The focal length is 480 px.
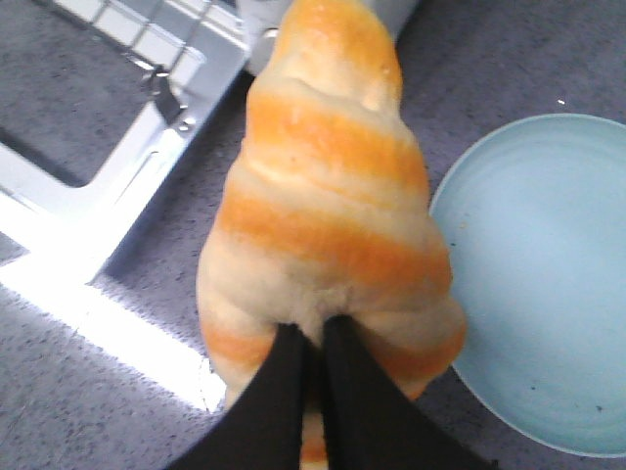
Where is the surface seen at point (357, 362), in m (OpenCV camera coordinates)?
(0.008, 0.026, 0.090)

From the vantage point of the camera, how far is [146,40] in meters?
0.282

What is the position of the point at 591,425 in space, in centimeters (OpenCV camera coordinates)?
(16.7, 12.2, 29.3)

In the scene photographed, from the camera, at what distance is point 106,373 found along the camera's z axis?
0.925 feet

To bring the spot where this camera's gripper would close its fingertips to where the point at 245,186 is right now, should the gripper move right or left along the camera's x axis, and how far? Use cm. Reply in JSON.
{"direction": "left", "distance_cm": 1.9}

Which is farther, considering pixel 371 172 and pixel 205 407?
pixel 205 407

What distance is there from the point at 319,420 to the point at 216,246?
50mm

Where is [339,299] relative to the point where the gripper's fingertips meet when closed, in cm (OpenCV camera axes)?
(0.5, -1.4, 0.1)

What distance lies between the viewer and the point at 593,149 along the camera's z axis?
322mm

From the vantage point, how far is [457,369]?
276mm

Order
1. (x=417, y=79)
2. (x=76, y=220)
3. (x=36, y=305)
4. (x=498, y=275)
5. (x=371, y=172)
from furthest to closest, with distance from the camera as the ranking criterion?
1. (x=417, y=79)
2. (x=498, y=275)
3. (x=36, y=305)
4. (x=76, y=220)
5. (x=371, y=172)

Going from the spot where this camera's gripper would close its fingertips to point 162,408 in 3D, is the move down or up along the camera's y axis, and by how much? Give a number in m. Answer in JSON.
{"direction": "down", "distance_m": 0.075}

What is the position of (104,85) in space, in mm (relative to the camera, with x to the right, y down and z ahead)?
(-137, -89, 311)

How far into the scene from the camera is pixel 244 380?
0.129 m

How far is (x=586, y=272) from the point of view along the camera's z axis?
0.315 m

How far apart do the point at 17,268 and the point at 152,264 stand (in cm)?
7.8

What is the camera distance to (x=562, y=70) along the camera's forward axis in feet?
1.130

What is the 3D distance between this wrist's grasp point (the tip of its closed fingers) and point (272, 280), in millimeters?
22

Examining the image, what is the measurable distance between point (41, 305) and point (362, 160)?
249 mm

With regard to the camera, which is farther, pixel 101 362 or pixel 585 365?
pixel 585 365

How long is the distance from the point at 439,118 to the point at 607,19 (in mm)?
155

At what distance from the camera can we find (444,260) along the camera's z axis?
0.133 m

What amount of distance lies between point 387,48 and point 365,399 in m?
0.093

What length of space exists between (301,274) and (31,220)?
21.4 centimetres

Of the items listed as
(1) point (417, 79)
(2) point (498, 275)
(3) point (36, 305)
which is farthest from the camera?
(1) point (417, 79)

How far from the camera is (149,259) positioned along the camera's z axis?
11.64 inches

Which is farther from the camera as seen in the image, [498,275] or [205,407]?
[498,275]
